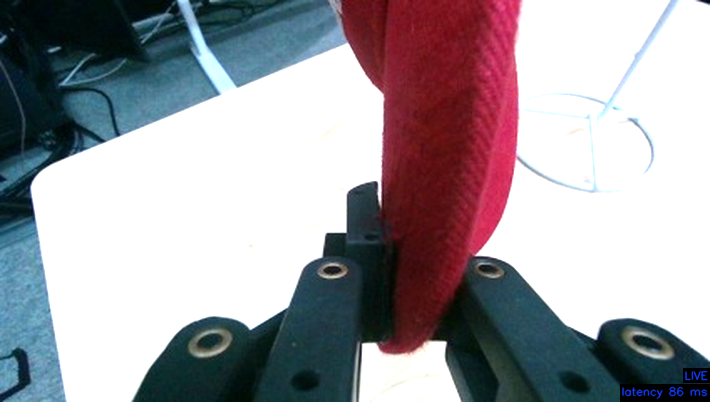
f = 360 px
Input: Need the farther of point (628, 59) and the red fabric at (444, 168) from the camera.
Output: point (628, 59)
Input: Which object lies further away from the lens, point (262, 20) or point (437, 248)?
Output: point (262, 20)
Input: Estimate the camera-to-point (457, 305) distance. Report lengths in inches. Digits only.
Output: 3.1
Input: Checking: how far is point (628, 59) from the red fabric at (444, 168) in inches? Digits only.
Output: 19.1
